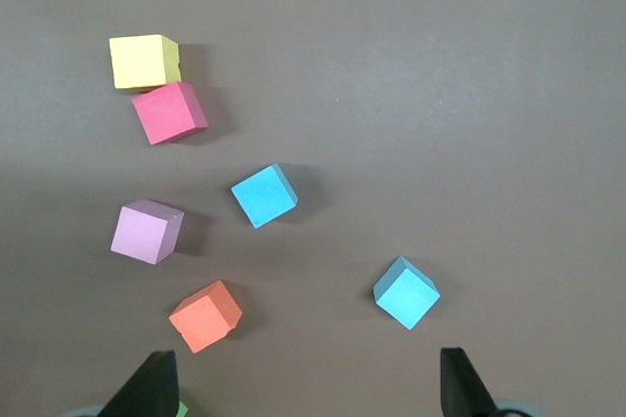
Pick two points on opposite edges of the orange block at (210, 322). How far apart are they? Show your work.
Actual span ≈ 6.6 cm
Edge pixels: (193, 295), (220, 338)
Span in pixels = √((220 − 193)² + (338 − 295)²) = 51 px
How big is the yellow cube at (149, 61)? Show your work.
Actual span ≈ 7.6 cm
Edge pixels: (112, 65), (178, 59)
Span in pixels = √((178 − 112)² + (65 − 59)²) = 66 px
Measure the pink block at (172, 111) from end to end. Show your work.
Actual span ≈ 7.3 cm
Edge pixels: (142, 123), (198, 101)
Span in pixels = √((198 − 142)² + (123 − 101)²) = 60 px
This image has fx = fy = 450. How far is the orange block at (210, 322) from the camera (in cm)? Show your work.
Depth = focal length × actual span ÷ span in pixels = 450 × 6.6 ÷ 51 = 58.2 cm
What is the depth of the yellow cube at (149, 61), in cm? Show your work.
Depth = focal length × actual span ÷ span in pixels = 450 × 7.6 ÷ 66 = 51.8 cm
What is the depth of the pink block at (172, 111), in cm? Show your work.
Depth = focal length × actual span ÷ span in pixels = 450 × 7.3 ÷ 60 = 54.8 cm
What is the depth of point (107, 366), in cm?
64.5
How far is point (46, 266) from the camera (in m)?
0.623
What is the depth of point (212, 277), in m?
0.630
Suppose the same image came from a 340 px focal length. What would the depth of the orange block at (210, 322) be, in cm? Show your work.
Depth = focal length × actual span ÷ span in pixels = 340 × 6.6 ÷ 51 = 44.0 cm
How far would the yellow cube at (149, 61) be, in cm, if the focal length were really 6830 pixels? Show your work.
Depth = focal length × actual span ÷ span in pixels = 6830 × 7.6 ÷ 66 = 786.5 cm
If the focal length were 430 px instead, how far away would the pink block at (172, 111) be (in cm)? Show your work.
Depth = focal length × actual span ÷ span in pixels = 430 × 7.3 ÷ 60 = 52.3 cm
